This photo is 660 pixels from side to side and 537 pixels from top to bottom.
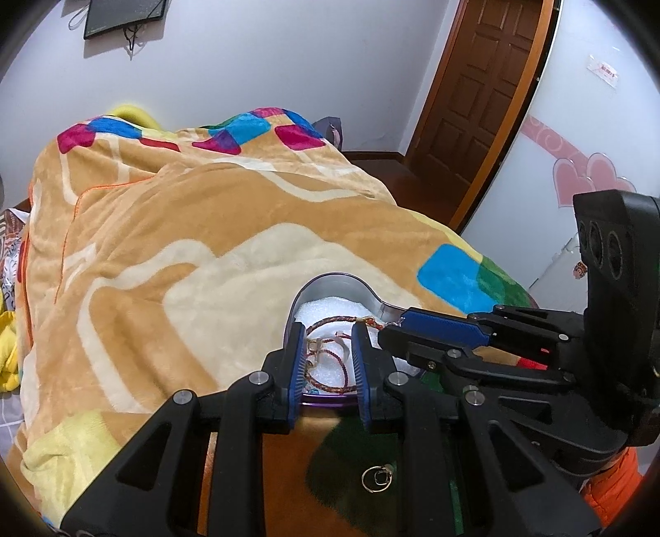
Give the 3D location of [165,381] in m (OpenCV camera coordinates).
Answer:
(-0.108, 0.075, 0.128)

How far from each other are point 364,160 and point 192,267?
79.14 inches

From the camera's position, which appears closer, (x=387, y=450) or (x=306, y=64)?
(x=387, y=450)

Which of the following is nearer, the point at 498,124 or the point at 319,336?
the point at 319,336

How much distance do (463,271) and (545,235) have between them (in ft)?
3.170

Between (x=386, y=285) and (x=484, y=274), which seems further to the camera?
(x=484, y=274)

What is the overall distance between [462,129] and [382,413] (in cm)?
201.7

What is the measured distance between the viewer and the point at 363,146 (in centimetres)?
184.2

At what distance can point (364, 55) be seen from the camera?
1.203m

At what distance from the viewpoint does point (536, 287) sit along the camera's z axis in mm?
661

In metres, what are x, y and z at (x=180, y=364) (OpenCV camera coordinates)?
(-0.100, 0.065, 0.139)

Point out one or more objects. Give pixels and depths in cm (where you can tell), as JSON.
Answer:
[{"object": "heart-shaped tin", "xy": [330, 280], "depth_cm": 18.9}, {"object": "small gold ring", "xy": [316, 344]}, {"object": "blanket", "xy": [207, 247], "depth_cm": 20.5}]

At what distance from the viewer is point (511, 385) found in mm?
77

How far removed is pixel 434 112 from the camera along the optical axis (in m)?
1.632

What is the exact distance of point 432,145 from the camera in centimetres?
176.7

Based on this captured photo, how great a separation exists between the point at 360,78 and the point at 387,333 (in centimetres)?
177.5

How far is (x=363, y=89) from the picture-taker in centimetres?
142.2

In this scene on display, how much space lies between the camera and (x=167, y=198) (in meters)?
0.212
